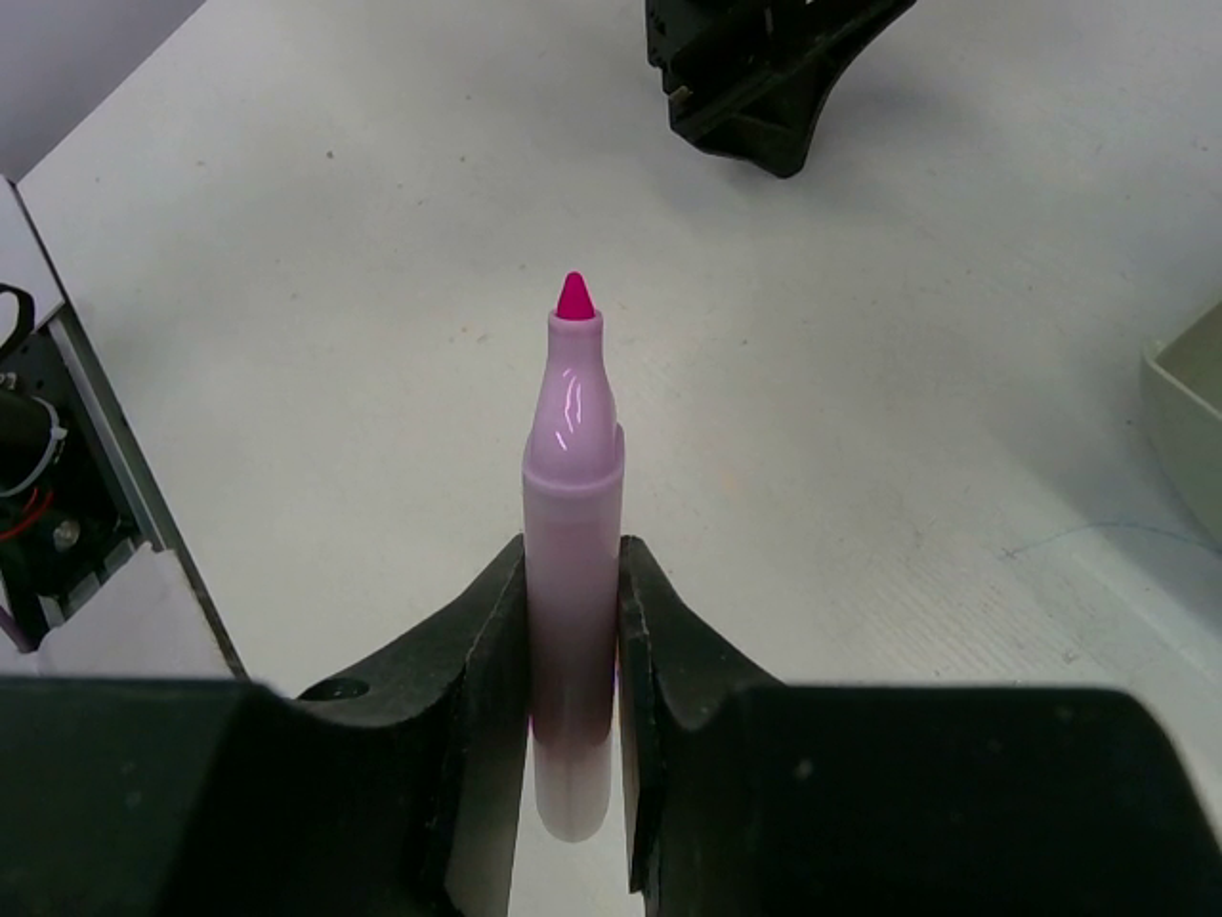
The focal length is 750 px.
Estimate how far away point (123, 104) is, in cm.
58.9
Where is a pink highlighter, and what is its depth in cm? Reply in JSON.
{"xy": [575, 447], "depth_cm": 10.3}
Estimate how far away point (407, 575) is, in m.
0.365
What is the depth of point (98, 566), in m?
0.433
